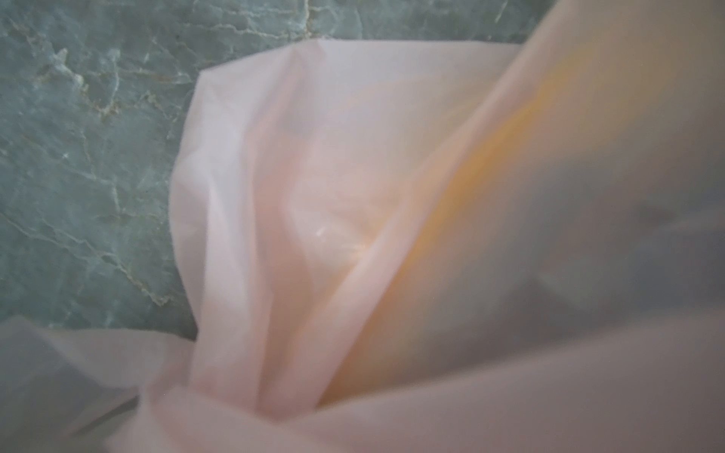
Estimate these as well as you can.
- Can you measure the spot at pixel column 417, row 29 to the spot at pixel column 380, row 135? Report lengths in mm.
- About 42 millimeters, straight-line.
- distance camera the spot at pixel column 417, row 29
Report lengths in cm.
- Estimated at 9.9 centimeters.
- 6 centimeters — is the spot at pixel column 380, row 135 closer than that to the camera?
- no
